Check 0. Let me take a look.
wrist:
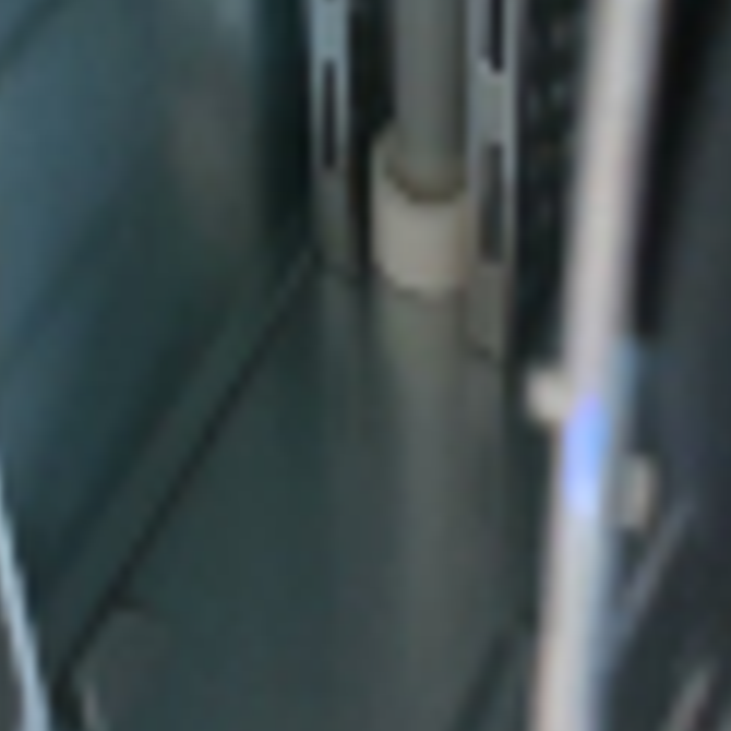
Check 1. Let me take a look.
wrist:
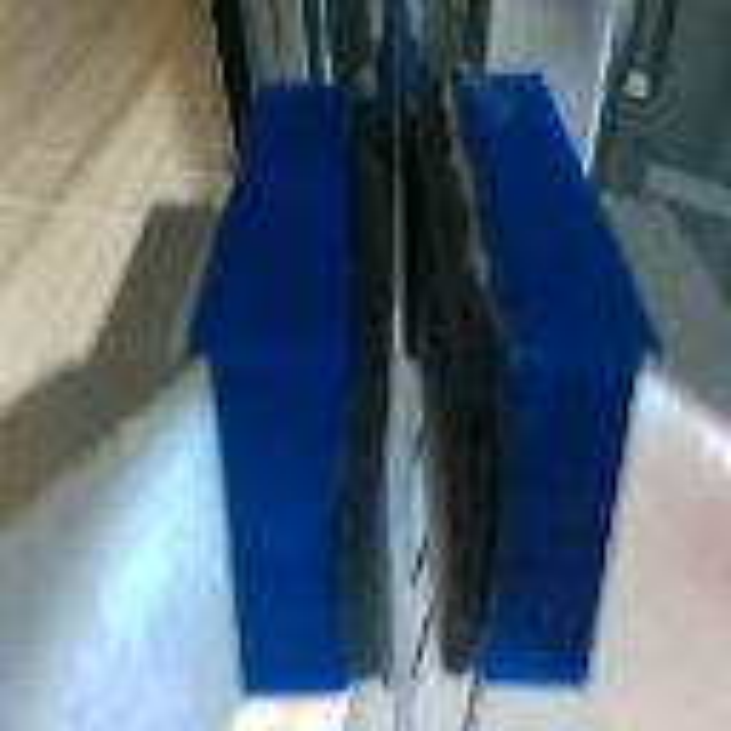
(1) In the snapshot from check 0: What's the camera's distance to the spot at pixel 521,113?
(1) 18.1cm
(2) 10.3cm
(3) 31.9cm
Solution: (1)
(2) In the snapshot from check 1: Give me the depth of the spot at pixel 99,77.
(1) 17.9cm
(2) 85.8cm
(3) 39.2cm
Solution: (1)
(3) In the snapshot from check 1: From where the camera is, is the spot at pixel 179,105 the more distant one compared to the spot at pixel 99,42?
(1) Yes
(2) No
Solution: (1)
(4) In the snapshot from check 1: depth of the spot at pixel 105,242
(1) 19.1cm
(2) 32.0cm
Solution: (1)
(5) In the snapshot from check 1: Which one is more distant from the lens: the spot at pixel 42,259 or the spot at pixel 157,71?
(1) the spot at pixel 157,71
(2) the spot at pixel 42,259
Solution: (1)
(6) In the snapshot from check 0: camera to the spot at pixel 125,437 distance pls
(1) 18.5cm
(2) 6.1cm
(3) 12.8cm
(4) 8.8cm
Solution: (1)
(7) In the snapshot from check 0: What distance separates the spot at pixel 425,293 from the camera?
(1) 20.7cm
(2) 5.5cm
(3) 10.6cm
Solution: (1)
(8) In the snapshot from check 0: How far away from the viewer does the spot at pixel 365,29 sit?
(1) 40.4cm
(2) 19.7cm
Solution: (2)
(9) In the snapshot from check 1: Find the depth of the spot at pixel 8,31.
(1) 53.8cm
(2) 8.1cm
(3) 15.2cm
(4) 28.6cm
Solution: (3)
